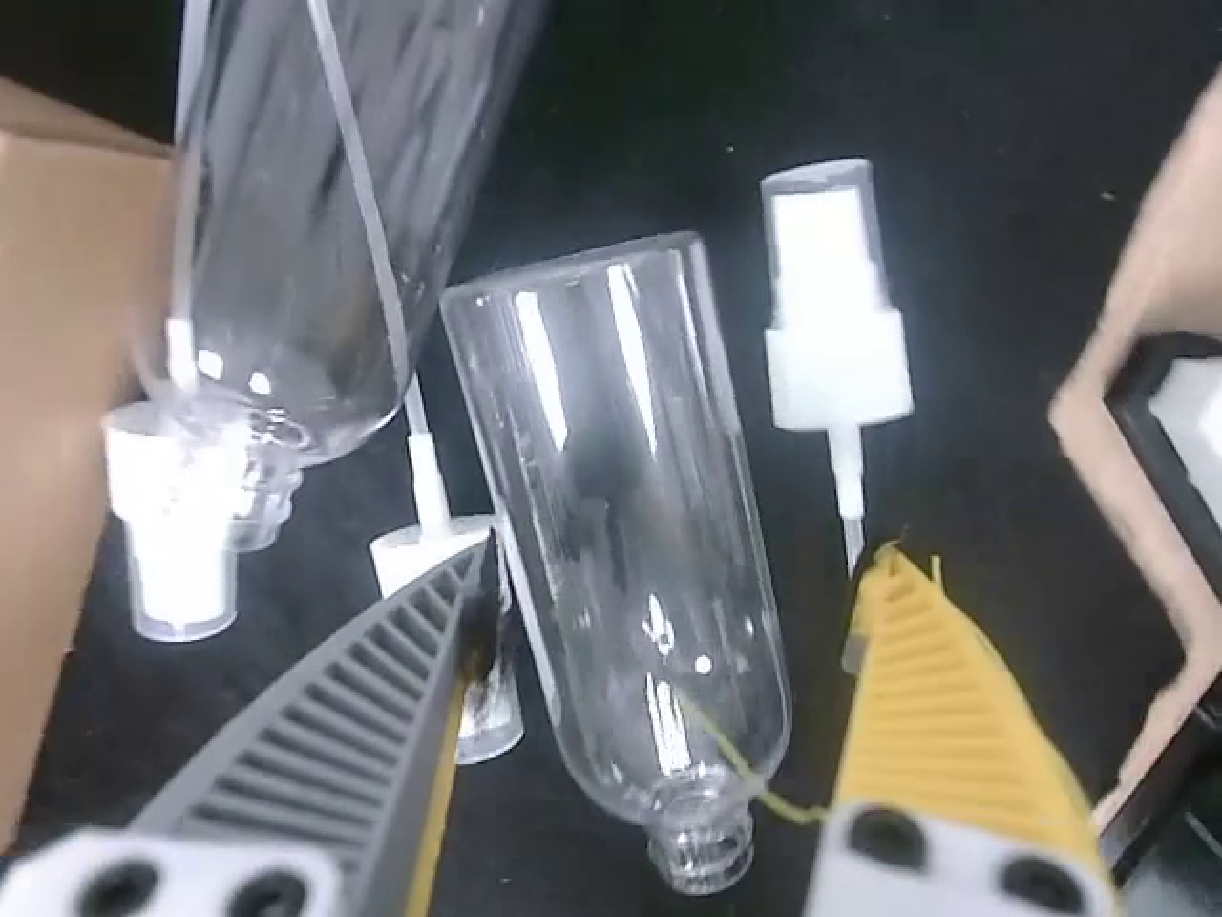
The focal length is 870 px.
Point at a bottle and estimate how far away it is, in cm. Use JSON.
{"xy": [333, 142], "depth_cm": 12.8}
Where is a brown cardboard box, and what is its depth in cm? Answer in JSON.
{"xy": [83, 182], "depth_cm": 11.9}
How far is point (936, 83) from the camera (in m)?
0.155
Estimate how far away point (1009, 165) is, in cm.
15.6
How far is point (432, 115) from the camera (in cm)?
13.1
